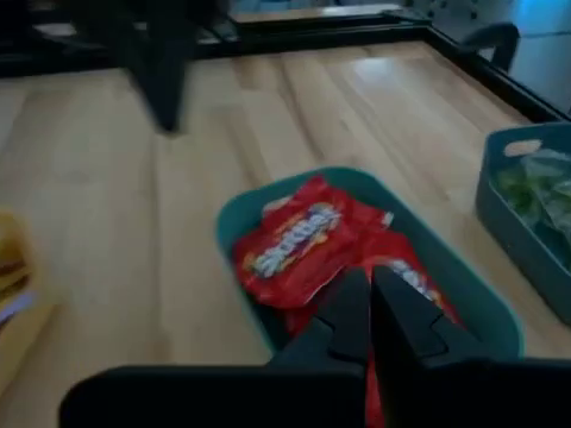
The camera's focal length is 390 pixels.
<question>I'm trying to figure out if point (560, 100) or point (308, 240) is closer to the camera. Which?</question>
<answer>point (308, 240)</answer>
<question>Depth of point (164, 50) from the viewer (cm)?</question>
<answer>17.1</answer>
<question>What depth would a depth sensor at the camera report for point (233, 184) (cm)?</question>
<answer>33.1</answer>
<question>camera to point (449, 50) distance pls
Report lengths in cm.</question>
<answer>51.0</answer>
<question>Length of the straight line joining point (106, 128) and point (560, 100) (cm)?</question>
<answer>254.4</answer>
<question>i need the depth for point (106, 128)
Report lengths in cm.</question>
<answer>40.1</answer>
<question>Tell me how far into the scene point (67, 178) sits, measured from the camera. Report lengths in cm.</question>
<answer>34.4</answer>
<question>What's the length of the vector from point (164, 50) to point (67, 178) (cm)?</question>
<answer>22.2</answer>
